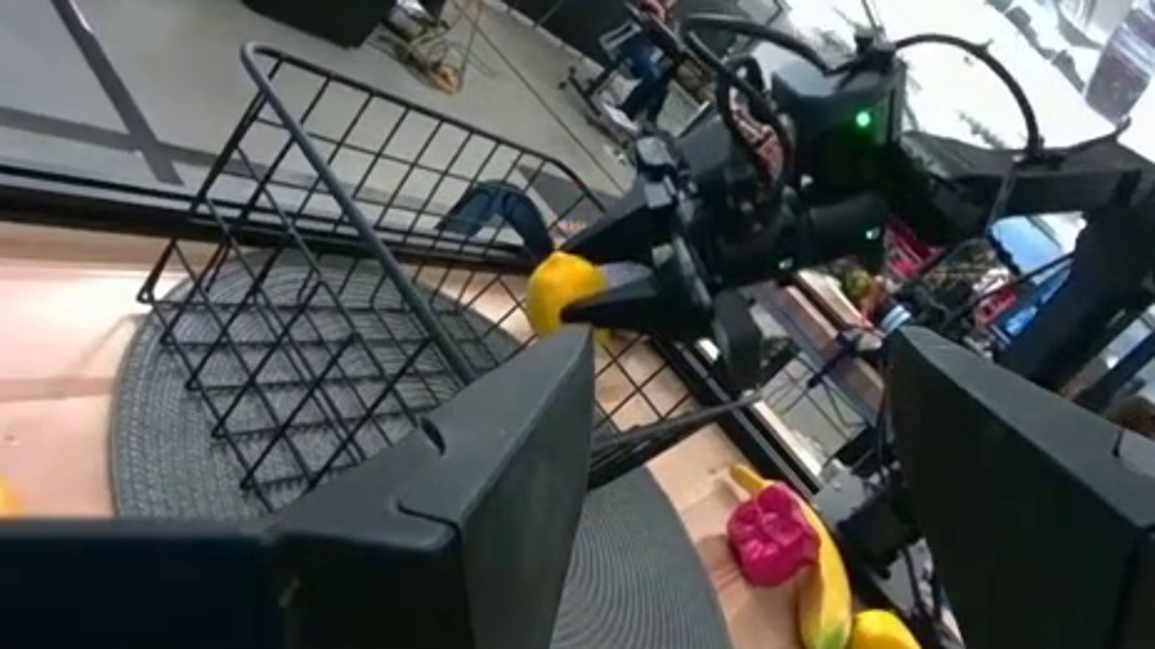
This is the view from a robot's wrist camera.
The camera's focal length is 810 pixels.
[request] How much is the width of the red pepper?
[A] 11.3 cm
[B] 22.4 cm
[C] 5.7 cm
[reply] [C]
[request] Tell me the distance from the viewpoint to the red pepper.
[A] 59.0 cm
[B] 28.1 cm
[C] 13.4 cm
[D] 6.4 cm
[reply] [A]
